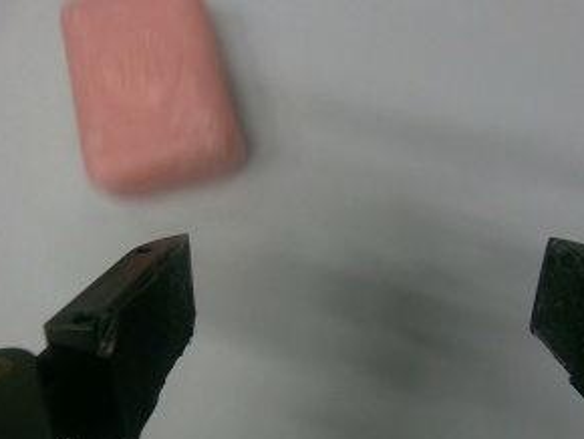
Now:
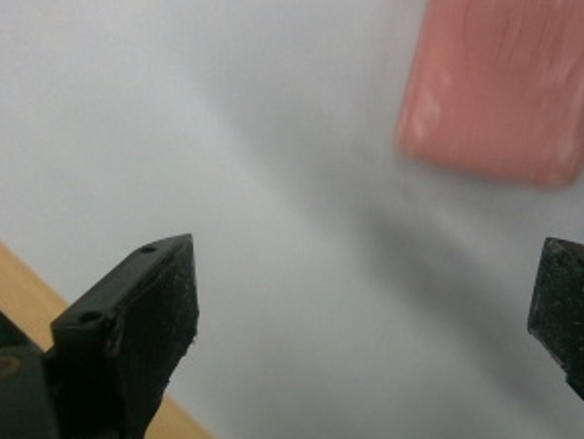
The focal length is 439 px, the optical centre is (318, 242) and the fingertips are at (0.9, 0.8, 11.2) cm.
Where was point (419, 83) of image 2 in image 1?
[81, 126]
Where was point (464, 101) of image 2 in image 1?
[114, 121]
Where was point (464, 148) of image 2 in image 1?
[130, 151]
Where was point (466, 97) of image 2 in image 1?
[115, 118]
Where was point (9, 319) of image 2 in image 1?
out of view
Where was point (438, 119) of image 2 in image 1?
[101, 141]
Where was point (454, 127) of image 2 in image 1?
[116, 140]
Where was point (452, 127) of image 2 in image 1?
[115, 141]
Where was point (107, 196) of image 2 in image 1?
out of view
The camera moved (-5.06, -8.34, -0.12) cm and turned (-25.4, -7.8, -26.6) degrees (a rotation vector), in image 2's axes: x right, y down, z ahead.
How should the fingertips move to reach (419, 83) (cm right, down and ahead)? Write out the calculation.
Match in image 1: (81, 126)
Lens distortion: small
With the camera's turn undone = (81, 126) rotated by (25.4, 7.8, 26.6) degrees = (237, -224)
Disparity in y = -224 - 83 = -307 px
Pixels from centre = -224 - 242 = -466 px
Depth = (focal length * move down - pixels from centre * move ahead) / disparity = (439 * (-8.34) - (-466) * (-0.12)) / (-307) = (-3661.26 - 55.92) / (-307) = -3717.18 / (-307) = 12.1 cm
Right of the camera = (x - centre x) * depth / focal length = (419 - 318) * 12.1 / 439 = 2.8 cm
Down from the camera = (y - centre y) * depth / focal length = (83 - 242) * 12.1 / 439 = -4.4 cm
From the fingertips = (right, down, depth) - fingertips = (2.8, -4.4, 12.1) - (0.9, 0.8, 11.2) = (1.9, -5.2, 0.9) cm
Between the fingers? no
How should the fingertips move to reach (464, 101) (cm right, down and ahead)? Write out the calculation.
Match in image 1: (114, 121)
Lens distortion: small
With the camera's turn undone = (114, 121) rotated by (25.4, 7.8, 26.6) degrees = (276, -214)
Disparity in y = -214 - 101 = -315 px
Pixels from centre = -214 - 242 = -456 px
Depth = (focal length * move down - pixels from centre * move ahead) / disparity = (439 * (-8.34) - (-456) * (-0.12)) / (-315) = (-3661.26 - 54.72) / (-315) = -3715.98 / (-315) = 11.8 cm
Right of the camera = (x - centre x) * depth / focal length = (464 - 318) * 11.8 / 439 = 3.9 cm
Down from the camera = (y - centre y) * depth / focal length = (101 - 242) * 11.8 / 439 = -3.8 cm
From the fingertips = (right, down, depth) - fingertips = (3.9, -3.8, 11.8) - (0.9, 0.8, 11.2) = (3.0, -4.6, 0.6) cm
Between the fingers? no
